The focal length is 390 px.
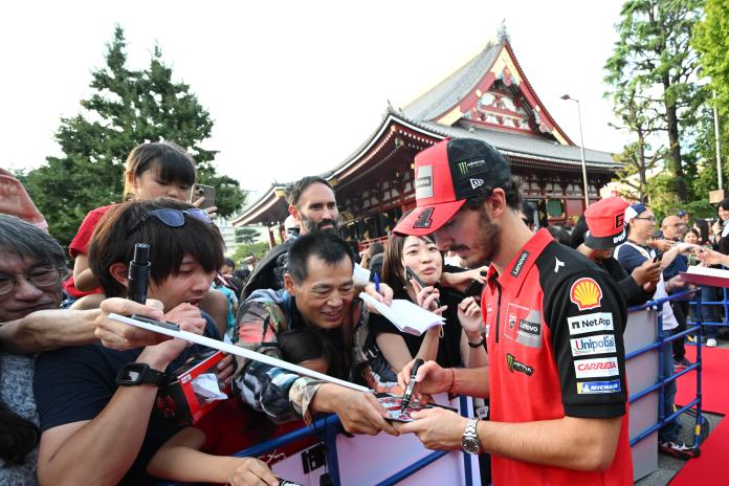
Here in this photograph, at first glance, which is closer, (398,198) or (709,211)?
(398,198)

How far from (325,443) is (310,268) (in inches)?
27.9

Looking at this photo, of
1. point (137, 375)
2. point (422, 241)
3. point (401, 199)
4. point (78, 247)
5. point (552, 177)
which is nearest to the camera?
point (137, 375)

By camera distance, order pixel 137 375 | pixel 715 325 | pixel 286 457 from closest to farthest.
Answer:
pixel 137 375, pixel 286 457, pixel 715 325

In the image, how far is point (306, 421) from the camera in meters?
1.19

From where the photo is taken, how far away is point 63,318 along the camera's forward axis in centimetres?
108

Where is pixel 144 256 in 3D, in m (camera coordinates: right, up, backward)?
(-0.57, -0.03, -1.00)

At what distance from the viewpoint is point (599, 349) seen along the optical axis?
1.08 metres

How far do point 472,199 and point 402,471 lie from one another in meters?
1.26

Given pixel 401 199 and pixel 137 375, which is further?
pixel 401 199

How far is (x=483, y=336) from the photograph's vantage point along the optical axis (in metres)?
2.19

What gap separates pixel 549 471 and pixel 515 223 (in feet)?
2.72

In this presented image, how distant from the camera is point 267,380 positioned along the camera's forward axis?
1298 millimetres

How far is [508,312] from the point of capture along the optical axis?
1359 mm

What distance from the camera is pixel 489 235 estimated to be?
1371 millimetres

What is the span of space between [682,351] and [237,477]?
16.8 feet

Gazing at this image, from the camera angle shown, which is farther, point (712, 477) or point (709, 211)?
point (709, 211)

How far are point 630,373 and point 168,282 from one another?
10.3 ft

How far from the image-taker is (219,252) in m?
1.40

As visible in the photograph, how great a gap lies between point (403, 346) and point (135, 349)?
1.21 meters

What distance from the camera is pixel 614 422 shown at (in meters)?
1.09

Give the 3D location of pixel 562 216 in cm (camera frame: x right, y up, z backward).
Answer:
(833, 112, -1623)

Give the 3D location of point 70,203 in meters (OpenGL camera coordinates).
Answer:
(-10.80, 1.44, -14.21)
